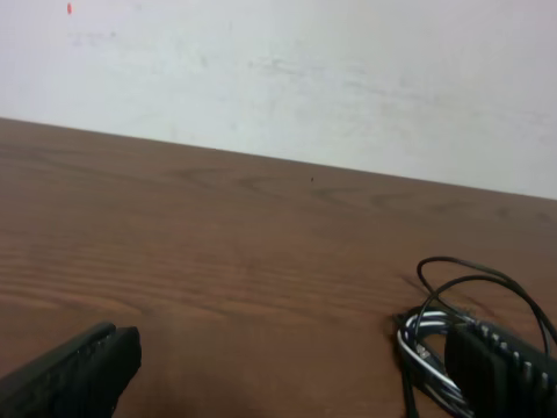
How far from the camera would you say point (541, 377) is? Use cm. 6.6 centimeters
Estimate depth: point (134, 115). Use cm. 57.2 centimeters
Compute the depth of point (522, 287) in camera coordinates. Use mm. 451 millimeters
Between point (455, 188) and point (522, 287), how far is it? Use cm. 25.8 centimeters
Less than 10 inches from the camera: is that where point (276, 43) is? nope
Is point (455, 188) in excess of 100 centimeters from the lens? nope
